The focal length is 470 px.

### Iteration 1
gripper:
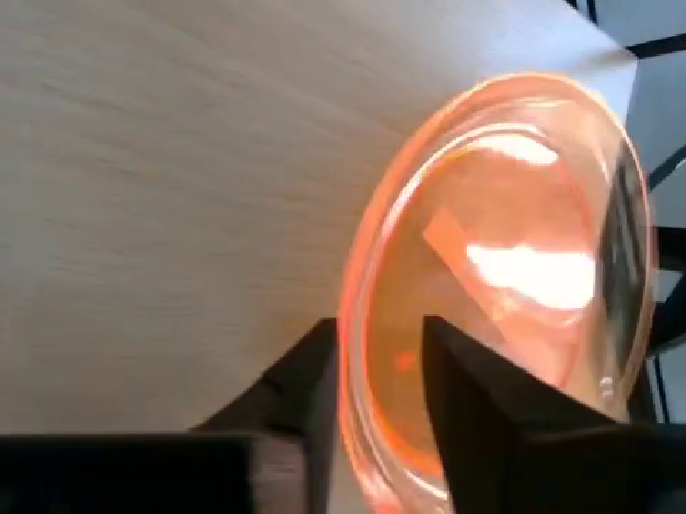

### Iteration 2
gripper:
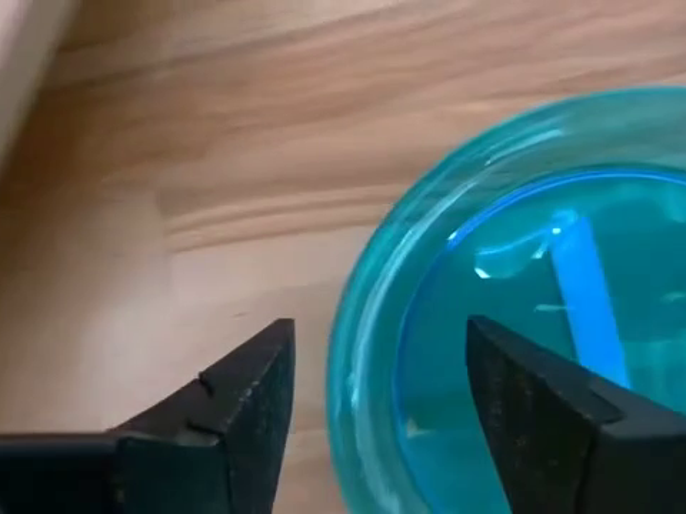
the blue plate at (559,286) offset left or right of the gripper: right by 0.051m
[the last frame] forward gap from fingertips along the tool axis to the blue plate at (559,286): 0.024m
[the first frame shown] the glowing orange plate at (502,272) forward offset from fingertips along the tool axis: 0.054m
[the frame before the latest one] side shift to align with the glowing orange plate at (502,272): right by 0.046m
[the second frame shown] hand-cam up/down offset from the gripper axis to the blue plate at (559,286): up by 0.002m
